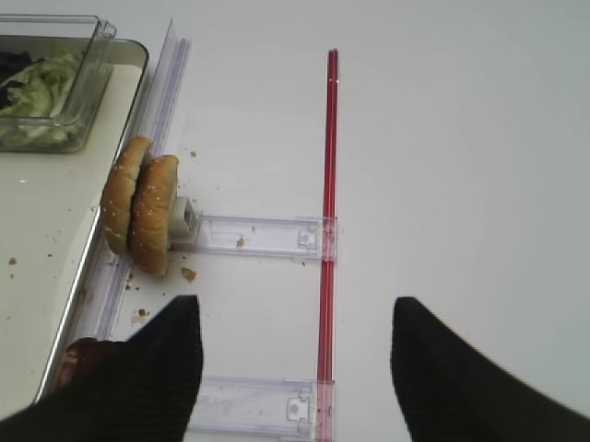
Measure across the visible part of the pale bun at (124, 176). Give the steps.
Real size ≈ 7.8 cm
Endpoints: (110, 247), (133, 138)
Size in the image = √((133 - 110)² + (247 - 138)²) = 111 px
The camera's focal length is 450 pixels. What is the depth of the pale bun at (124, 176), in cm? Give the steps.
Depth = focal length · real size / size in the image = 450 · 7.8 / 111 = 31.6 cm
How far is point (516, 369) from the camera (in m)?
0.324
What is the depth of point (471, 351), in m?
0.090
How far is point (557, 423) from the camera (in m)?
0.065
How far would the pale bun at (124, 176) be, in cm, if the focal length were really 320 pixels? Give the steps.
Depth = focal length · real size / size in the image = 320 · 7.8 / 111 = 22.5 cm
